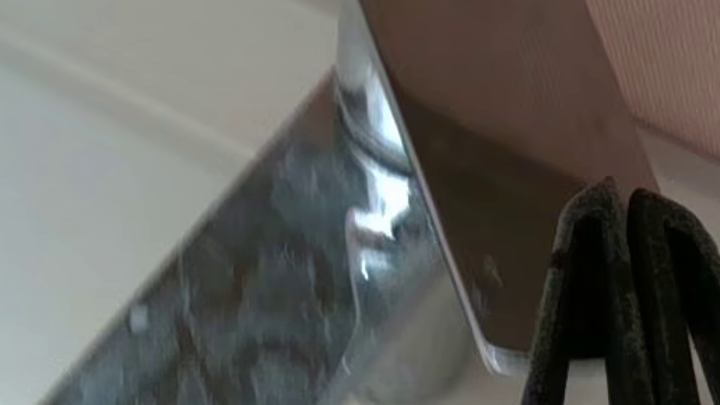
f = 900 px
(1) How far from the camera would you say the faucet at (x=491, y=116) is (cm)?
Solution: 13.9cm
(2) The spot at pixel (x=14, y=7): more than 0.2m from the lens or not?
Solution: yep
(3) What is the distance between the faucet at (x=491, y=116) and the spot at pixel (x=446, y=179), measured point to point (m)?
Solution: 0.013m
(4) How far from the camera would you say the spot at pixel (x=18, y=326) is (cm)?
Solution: 29.6cm
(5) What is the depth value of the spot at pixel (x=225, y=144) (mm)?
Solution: 337mm
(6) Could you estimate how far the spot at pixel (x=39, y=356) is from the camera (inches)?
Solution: 11.4in
